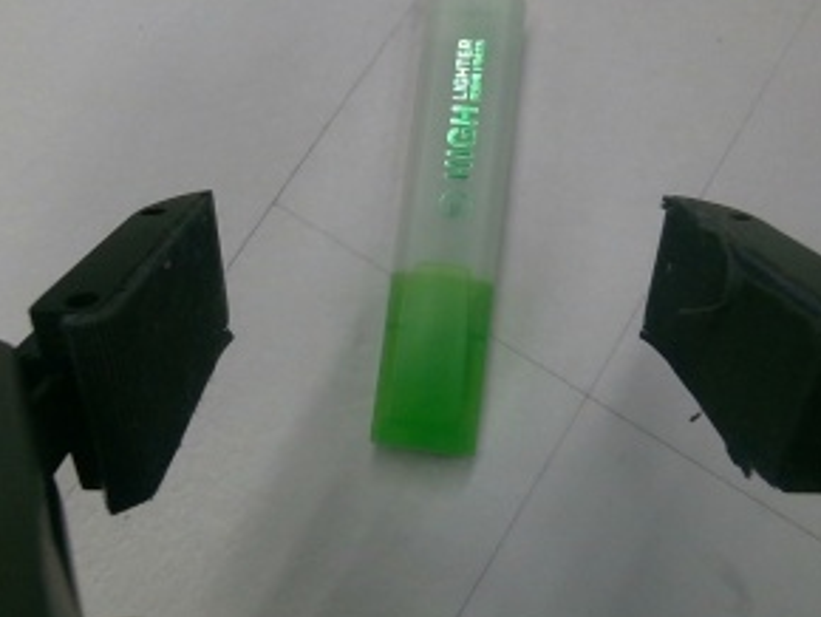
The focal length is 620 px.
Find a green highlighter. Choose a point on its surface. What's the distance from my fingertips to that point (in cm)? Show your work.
Where the fingertips would meet: pixel (423, 265), depth: about 10.8 cm
Green highlighter: pixel (445, 219), depth: about 14.3 cm
Ahead = object depth - fingertip depth = 14.3 - 10.8 = 3.5 cm
Right of the fingertips: about 0.7 cm
Down from the fingertips: about -1.2 cm
Distance = sqrt(ahead^2 + right^2 + down^2) = sqrt(3.5^2 + 0.7^2 + (-1.2)^2) = 3.8 cm
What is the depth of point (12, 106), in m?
0.17
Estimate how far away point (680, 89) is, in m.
0.16
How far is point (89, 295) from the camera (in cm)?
7.7
